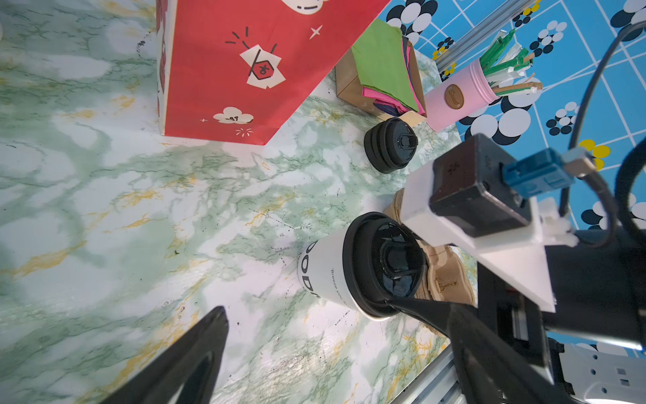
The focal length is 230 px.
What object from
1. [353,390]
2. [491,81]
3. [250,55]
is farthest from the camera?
[491,81]

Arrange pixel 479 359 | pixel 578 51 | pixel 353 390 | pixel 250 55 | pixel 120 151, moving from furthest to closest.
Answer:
pixel 578 51 → pixel 353 390 → pixel 120 151 → pixel 250 55 → pixel 479 359

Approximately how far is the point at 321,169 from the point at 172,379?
0.296m

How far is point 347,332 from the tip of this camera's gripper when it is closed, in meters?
0.241

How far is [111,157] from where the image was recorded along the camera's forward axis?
206 mm

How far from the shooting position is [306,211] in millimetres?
312

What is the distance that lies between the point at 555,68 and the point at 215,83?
2.732 ft

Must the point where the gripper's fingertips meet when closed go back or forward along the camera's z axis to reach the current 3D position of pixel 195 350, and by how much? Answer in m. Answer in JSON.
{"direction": "back", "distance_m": 0.018}

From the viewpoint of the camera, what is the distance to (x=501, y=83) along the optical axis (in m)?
0.496

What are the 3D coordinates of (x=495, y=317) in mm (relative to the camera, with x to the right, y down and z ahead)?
(87, 67, 125)

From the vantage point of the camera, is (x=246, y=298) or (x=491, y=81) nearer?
(x=246, y=298)

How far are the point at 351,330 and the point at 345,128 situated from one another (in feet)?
0.977

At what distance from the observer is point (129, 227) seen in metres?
0.200

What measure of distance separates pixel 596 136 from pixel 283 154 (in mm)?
749

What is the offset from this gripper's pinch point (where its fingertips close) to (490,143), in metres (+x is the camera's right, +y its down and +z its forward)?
(0.065, -0.068, 0.001)

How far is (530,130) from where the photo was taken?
2.118ft

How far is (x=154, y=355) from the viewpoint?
0.617ft

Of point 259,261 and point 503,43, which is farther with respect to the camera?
point 503,43

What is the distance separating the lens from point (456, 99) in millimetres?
544

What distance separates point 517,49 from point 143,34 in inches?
24.58

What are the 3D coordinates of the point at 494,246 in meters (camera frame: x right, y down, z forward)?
(0.070, 0.025, 0.101)

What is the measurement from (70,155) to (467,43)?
0.956 meters

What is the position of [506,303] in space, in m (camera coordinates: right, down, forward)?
(0.095, 0.062, 0.127)

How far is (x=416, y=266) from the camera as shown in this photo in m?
0.207

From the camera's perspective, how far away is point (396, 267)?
197mm

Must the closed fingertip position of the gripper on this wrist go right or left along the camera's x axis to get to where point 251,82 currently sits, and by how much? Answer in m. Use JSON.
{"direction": "left", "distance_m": 0.071}
